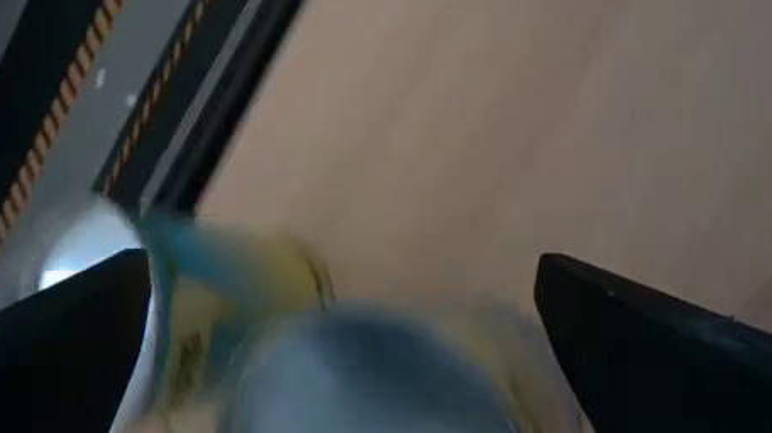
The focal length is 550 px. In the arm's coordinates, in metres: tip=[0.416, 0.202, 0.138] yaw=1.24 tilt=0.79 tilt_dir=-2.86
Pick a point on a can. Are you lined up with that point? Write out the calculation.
Can: pixel (354, 388)
Where the gripper would land, going straight down: (478, 308)
Offset right in the image ≈ -0.004 m
Offset up in the image ≈ -0.020 m
Image right, in the arm's axes = (cos(yaw), sin(yaw)) = (cos(1.24), sin(1.24)) = (0.325, 0.946)
Image up, in the arm's axes = (-sin(yaw), cos(yaw)) = (-0.946, 0.325)
Move = offset right × image right + offset up × image up = -0.004 × (0.325, 0.946) + (-0.020) × (-0.946, 0.325) = (0.018, -0.010) m
Goal = tip + move = (0.416, 0.202) + (0.018, -0.010) = (0.434, 0.192) m
Distance to move = √(0.018² + (-0.010)²) = 0.021 m
Lined up (within 0.02 m)? 0.021 ≥ 0.02, so no
